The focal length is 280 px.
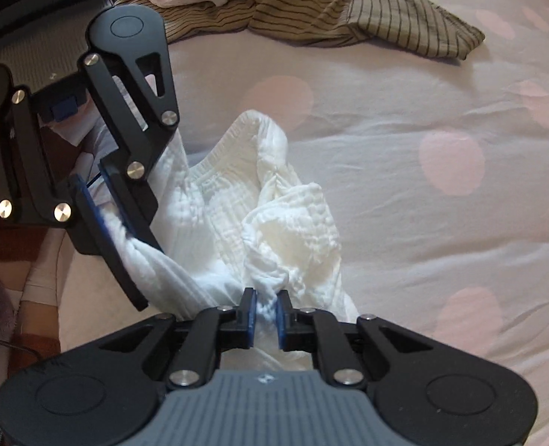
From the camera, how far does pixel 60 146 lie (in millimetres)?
274

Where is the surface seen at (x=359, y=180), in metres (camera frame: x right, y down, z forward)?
(0.073, -0.037, 0.231)

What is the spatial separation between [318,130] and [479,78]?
21.8 centimetres

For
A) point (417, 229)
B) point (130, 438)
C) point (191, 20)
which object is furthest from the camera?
point (191, 20)

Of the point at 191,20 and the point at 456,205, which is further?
the point at 191,20

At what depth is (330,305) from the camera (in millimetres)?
160

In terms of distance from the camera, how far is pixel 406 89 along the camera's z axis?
239 millimetres

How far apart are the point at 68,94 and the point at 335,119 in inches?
8.59

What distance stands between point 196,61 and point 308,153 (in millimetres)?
187

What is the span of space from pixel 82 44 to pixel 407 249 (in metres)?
0.262

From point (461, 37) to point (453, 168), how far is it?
0.178 m

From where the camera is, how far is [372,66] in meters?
0.251

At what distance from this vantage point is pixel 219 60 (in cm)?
28.3

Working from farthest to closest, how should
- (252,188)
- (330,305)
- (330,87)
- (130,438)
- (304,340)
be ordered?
(330,87), (252,188), (330,305), (304,340), (130,438)

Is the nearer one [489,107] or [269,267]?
[269,267]

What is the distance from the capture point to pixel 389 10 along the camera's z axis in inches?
9.58

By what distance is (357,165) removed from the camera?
0.234 m

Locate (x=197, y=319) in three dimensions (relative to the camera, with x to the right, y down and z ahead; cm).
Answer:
(-2.6, 3.2, 8.8)

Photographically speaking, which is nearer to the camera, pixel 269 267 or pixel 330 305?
pixel 269 267

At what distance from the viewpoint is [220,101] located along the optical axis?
0.883 feet

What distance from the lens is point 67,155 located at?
287 millimetres

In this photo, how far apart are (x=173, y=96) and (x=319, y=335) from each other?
0.372 feet

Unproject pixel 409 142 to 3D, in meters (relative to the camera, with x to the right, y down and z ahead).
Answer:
(0.125, -0.075, 0.230)
